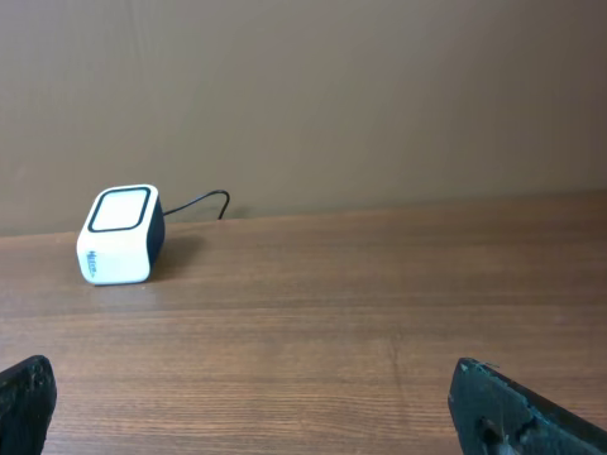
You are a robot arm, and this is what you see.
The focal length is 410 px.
the white box-shaped scanner at (120, 240) L-R distance from jaws = left by 16 cm
distance camera to the white box-shaped scanner at (120, 240) = 49 cm
